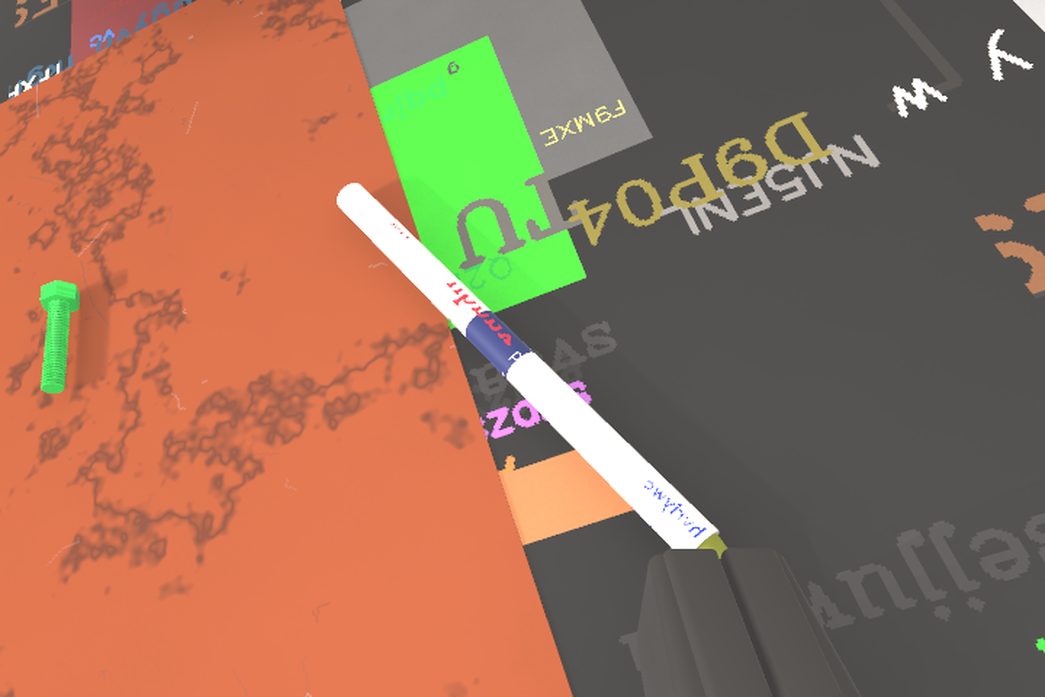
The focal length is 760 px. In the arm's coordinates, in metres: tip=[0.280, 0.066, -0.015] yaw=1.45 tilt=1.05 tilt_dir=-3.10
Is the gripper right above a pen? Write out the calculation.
Pen: pixel (536, 381)
Going straight down, the gripper lands at: (708, 613)
Gap right in the image ≈ -0.027 m
Gap up in the image ≈ 0.045 m
Image right, in the arm's axes = (cos(yaw), sin(yaw)) = (cos(1.45), sin(1.45)) = (0.121, 0.993)
Image up, in the arm's axes = (-sin(yaw), cos(yaw)) = (-0.993, 0.121)
Move = gap right × image right + gap up × image up = -0.027 × (0.121, 0.993) + 0.045 × (-0.993, 0.121) = (-0.048, -0.021) m
New position = tip + move = (0.280, 0.066) + (-0.048, -0.021) = (0.232, 0.045) m
Distance to move = √((-0.048)² + (-0.021)²) = 0.052 m
Lined up (within 0.02 m)? 0.052 ≥ 0.02, so no
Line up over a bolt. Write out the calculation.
Bolt: pixel (57, 331)
Going straight down, the gripper lands at: (708, 613)
Gap right in the image ≈ -0.161 m
Gap up in the image ≈ 0.080 m
Image right, in the arm's axes = (cos(yaw), sin(yaw)) = (cos(1.45), sin(1.45)) = (0.121, 0.993)
Image up, in the arm's axes = (-sin(yaw), cos(yaw)) = (-0.993, 0.121)
Move = gap right × image right + gap up × image up = -0.161 × (0.121, 0.993) + 0.080 × (-0.993, 0.121) = (-0.099, -0.150) m
New position = tip + move = (0.280, 0.066) + (-0.099, -0.150) = (0.181, -0.084) m
Distance to move = √((-0.099)² + (-0.150)²) = 0.180 m
Lined up before moving (within 0.02 m)? 0.180 ≥ 0.02, so no
